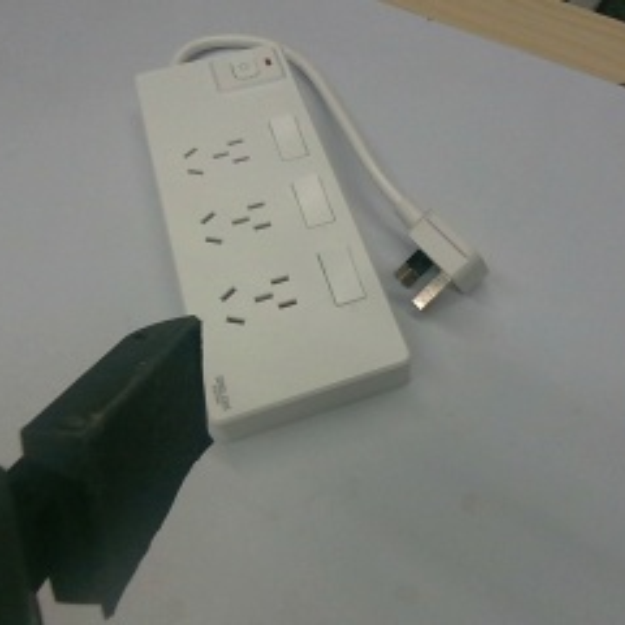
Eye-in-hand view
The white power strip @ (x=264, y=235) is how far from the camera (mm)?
Looking through the camera, the white power strip @ (x=264, y=235) is about 264 mm away.

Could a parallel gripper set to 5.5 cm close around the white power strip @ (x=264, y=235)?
No

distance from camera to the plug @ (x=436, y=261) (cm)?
The distance between the lens and the plug @ (x=436, y=261) is 25.1 cm.

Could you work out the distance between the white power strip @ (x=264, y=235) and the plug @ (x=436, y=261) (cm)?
The distance from the white power strip @ (x=264, y=235) to the plug @ (x=436, y=261) is 8.1 cm.

